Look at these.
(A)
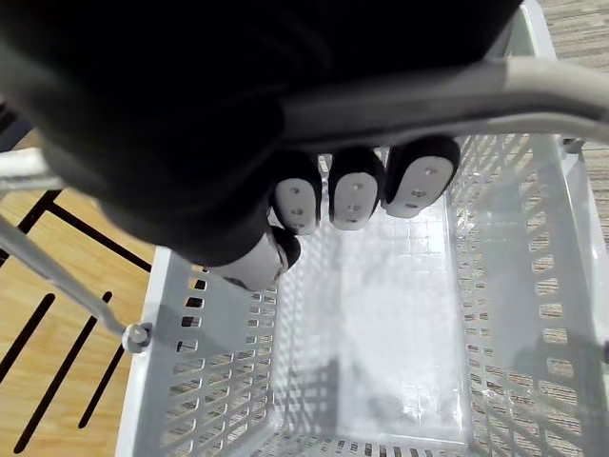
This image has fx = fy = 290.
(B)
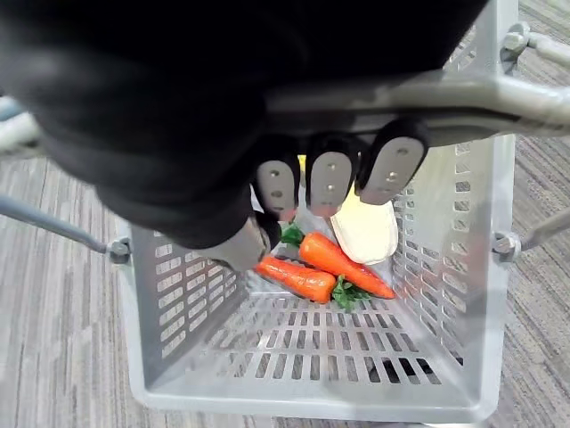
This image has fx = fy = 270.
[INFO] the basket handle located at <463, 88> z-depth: 0.065 meters
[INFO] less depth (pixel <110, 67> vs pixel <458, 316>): pixel <110, 67>
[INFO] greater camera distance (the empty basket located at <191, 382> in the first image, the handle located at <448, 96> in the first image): the empty basket
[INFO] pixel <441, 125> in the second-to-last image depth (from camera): 0.063 meters
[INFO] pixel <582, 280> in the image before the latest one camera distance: 0.129 meters
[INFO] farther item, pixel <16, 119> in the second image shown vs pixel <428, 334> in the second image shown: pixel <428, 334> in the second image shown
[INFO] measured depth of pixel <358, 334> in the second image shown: 0.278 meters
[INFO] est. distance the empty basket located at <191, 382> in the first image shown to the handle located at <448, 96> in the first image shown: 0.242 meters
